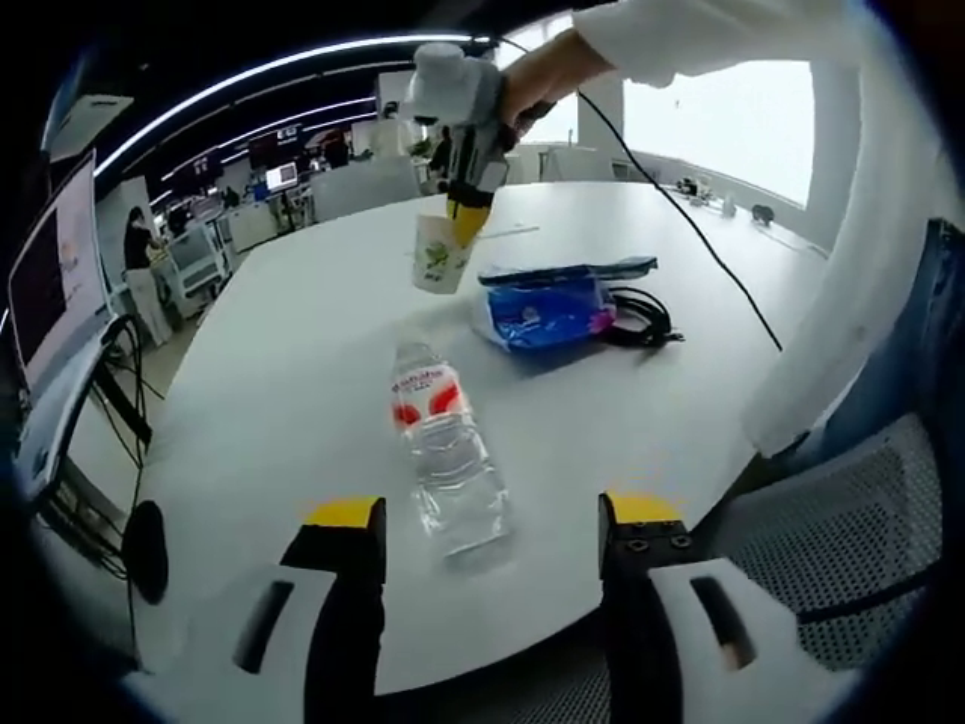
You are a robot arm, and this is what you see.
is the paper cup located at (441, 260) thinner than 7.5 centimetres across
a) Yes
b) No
a
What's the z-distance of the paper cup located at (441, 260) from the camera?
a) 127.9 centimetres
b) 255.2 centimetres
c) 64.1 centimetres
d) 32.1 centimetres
d
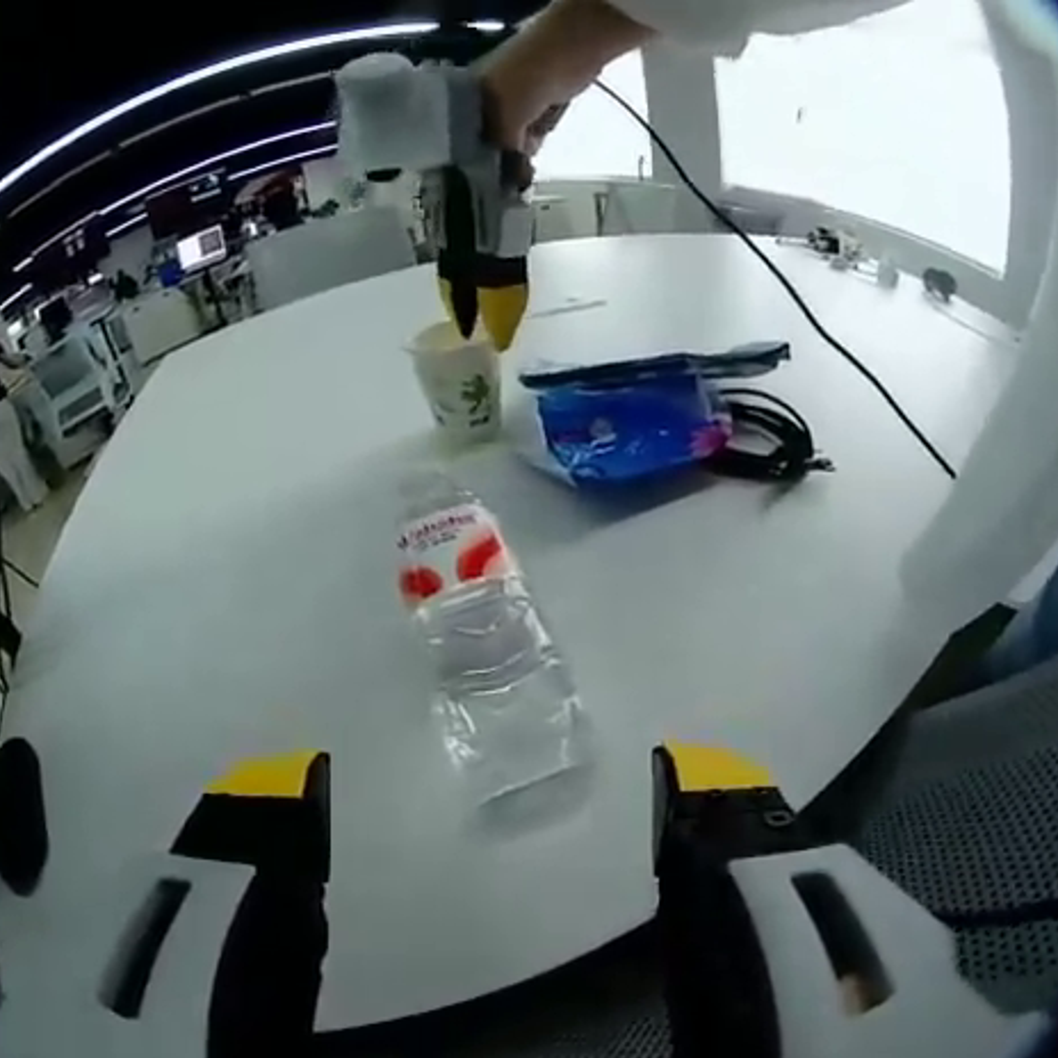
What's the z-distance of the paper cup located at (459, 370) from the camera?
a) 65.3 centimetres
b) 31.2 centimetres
b
